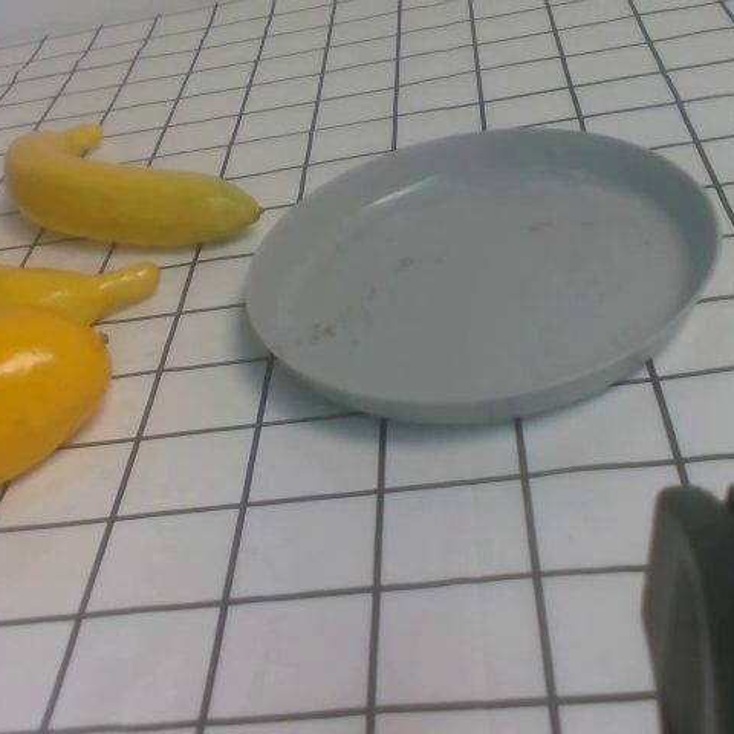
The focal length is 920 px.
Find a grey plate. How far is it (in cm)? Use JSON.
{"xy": [496, 274], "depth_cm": 38.7}
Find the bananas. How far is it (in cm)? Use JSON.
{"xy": [115, 191], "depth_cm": 44.8}
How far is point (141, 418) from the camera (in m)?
0.369
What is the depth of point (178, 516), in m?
0.325
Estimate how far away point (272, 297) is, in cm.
39.7
